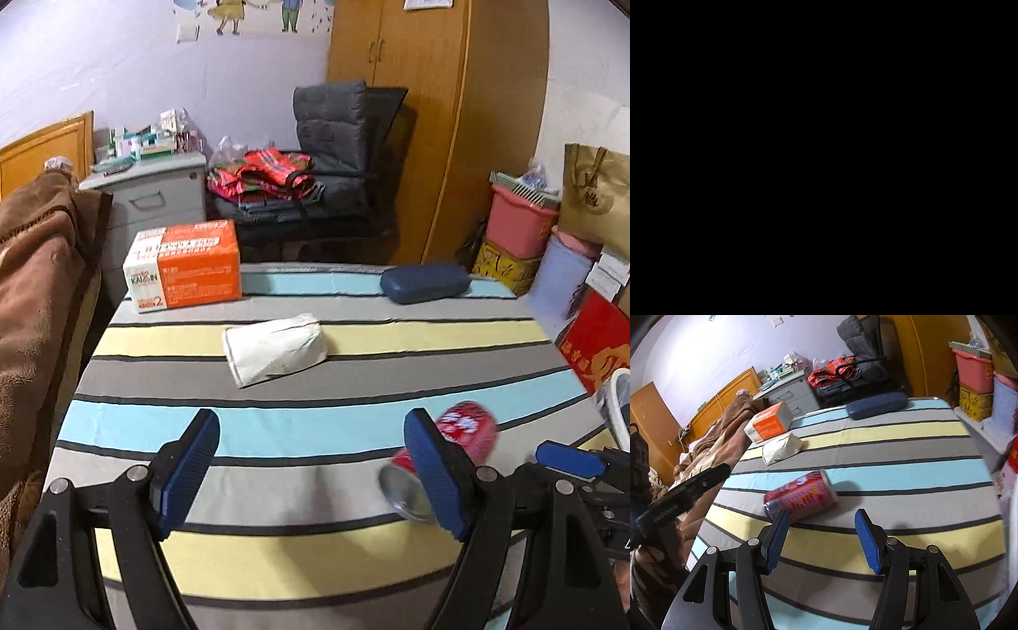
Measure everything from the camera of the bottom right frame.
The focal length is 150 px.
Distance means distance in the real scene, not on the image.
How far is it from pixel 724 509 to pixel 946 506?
0.40 metres

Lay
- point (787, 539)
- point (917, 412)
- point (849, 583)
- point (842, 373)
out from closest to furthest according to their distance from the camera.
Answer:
point (849, 583) < point (787, 539) < point (917, 412) < point (842, 373)

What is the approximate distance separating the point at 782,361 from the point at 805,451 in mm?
1245

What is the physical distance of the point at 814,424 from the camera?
358 millimetres

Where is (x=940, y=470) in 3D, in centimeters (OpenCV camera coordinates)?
(15.9, -0.7, 15.1)

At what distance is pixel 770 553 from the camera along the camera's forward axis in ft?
0.22

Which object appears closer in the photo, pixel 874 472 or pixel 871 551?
pixel 871 551

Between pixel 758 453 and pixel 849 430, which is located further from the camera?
pixel 758 453

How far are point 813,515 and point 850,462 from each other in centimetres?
9.8

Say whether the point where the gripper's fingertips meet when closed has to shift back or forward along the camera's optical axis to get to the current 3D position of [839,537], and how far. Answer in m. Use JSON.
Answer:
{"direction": "forward", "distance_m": 0.028}

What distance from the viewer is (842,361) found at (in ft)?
2.44

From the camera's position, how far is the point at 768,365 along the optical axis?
1028 millimetres

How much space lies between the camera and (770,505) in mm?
170

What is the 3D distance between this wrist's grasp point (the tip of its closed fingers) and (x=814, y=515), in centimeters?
6.3

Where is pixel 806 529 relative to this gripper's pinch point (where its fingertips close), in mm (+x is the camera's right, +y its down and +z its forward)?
(-18, 32, 51)

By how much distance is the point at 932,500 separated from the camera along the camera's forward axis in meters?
0.13

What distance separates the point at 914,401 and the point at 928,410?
5.5 centimetres

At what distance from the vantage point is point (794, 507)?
0.17 metres

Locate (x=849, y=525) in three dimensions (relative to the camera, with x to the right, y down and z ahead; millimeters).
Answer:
(34, 57, 163)

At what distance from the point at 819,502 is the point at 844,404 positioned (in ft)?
2.38

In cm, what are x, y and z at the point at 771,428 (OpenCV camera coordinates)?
(-13.0, -12.9, 37.8)

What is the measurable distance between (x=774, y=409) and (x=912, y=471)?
0.36m

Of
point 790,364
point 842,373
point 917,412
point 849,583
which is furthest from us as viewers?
point 790,364

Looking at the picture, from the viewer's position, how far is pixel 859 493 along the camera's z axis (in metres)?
0.18

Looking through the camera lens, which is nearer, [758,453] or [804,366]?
[758,453]

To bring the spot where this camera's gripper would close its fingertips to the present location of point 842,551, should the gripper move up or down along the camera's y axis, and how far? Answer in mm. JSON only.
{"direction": "down", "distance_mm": 45}

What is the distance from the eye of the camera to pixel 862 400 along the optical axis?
29.0 cm
